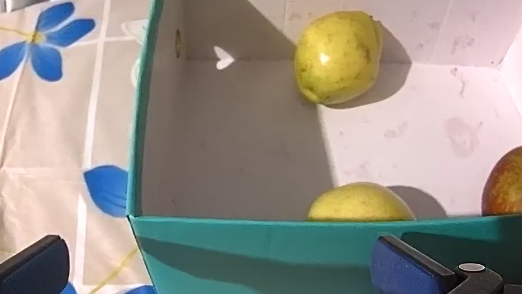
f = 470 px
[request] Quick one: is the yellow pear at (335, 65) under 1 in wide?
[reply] no
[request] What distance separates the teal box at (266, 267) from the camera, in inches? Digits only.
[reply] 7.4
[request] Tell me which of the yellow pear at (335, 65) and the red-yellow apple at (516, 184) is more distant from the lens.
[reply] yellow pear
